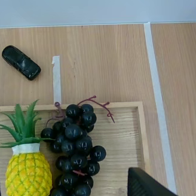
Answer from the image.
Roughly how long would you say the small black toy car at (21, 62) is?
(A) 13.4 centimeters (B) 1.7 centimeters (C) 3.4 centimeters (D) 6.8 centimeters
D
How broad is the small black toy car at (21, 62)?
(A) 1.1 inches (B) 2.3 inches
A
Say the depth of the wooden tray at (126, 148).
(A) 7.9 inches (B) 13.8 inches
B
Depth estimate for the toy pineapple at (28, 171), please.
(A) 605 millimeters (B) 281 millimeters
B
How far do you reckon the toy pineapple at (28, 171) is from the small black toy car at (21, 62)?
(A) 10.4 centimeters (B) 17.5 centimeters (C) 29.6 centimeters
B
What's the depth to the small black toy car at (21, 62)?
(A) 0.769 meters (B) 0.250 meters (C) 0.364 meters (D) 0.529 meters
C
